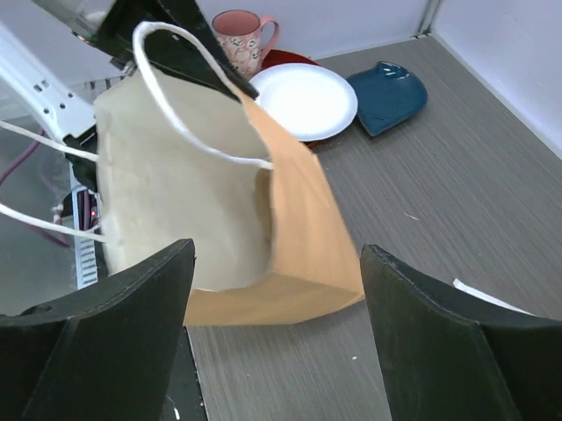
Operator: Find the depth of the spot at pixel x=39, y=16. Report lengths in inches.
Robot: about 23.0 inches
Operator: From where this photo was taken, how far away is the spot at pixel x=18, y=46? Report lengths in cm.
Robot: about 39.1 centimetres
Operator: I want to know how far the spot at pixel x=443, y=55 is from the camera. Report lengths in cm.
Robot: about 78.2 centimetres
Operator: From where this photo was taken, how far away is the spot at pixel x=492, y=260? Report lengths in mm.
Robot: about 511 millimetres
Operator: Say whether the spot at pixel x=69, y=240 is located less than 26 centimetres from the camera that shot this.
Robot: no
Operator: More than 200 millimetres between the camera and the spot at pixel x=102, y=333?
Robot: no
